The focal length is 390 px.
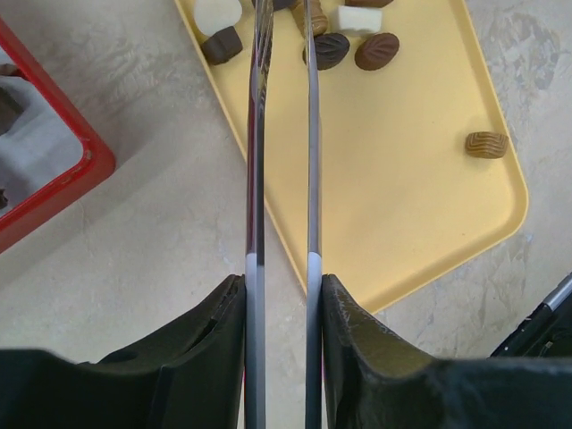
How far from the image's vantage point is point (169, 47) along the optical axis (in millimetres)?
275

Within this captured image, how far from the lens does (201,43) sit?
0.273 meters

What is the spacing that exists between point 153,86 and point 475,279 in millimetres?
311

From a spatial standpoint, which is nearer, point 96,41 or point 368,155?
point 96,41

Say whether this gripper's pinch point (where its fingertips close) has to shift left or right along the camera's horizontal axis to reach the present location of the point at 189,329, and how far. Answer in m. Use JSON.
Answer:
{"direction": "left", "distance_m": 0.022}

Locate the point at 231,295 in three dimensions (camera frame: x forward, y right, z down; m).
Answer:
(0.116, -0.016, 0.024)

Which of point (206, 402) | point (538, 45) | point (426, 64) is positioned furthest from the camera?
point (538, 45)

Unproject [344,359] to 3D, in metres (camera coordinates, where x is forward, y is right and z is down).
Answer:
(0.070, 0.011, 0.027)

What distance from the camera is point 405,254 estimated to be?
0.320 m

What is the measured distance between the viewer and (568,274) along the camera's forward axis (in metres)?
0.364

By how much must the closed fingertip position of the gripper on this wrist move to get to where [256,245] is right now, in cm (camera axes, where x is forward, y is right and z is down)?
(-1.8, -1.0, -1.6)

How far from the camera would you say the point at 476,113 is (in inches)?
12.92

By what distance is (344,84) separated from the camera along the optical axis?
30.2 cm

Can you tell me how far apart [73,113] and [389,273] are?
0.252 meters

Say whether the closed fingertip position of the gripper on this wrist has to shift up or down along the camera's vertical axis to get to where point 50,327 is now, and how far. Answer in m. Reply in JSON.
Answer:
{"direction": "down", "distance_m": 0.050}

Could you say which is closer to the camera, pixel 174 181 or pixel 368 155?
pixel 174 181

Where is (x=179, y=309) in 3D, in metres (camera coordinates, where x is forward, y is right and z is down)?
(0.284, -0.078, 0.070)

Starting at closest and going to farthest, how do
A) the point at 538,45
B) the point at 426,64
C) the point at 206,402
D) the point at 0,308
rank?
the point at 206,402 → the point at 0,308 → the point at 426,64 → the point at 538,45

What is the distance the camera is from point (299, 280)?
0.977 feet

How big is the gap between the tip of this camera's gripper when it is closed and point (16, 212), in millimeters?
155

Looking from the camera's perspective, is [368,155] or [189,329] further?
[368,155]

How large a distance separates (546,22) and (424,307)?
288 millimetres

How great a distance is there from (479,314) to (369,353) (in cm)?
32.0

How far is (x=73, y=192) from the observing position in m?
0.241

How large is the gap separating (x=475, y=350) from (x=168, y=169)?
0.310 m

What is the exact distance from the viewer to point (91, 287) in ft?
0.887

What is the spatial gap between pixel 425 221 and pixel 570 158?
17.2 centimetres
